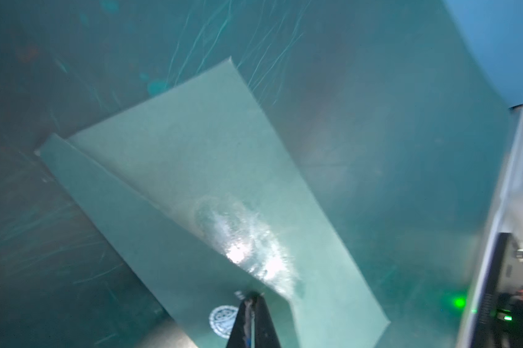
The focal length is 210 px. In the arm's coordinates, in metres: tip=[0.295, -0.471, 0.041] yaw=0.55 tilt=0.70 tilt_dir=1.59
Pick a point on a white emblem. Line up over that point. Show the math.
White emblem: pixel (221, 319)
Spot straight below the gripper: (234, 281)
Offset right in the image: about -0.007 m
Offset up in the image: about -0.018 m
Image right, in the arm's axes = (cos(yaw), sin(yaw)) = (cos(0.55), sin(0.55)) = (0.853, 0.523)
Image up, in the arm's axes = (-sin(yaw), cos(yaw)) = (-0.523, 0.853)
Move = offset right * image right + offset up * image up = -0.007 * (0.853, 0.523) + (-0.018) * (-0.523, 0.853) = (0.003, -0.019) m
Target = tip + move = (0.295, -0.471) + (0.003, -0.019) = (0.298, -0.490) m
Distance to move = sqrt(0.003^2 + (-0.019)^2) = 0.019 m
Lined up to begin with (within 0.02 m)? 0.019 < 0.02, so yes
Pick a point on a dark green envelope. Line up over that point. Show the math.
Dark green envelope: pixel (201, 163)
Spot straight below the gripper: (234, 281)
Offset right in the image: about -0.021 m
Offset up in the image: about 0.063 m
Image right, in the arm's axes = (cos(yaw), sin(yaw)) = (cos(0.55), sin(0.55)) = (0.853, 0.523)
Image up, in the arm's axes = (-sin(yaw), cos(yaw)) = (-0.523, 0.853)
Move = offset right * image right + offset up * image up = -0.021 * (0.853, 0.523) + 0.063 * (-0.523, 0.853) = (-0.051, 0.043) m
Target = tip + move = (0.295, -0.471) + (-0.051, 0.043) = (0.244, -0.428) m
Distance to move = sqrt((-0.051)^2 + 0.043^2) = 0.067 m
Lined up to begin with (within 0.02 m)? 0.067 >= 0.02, so no
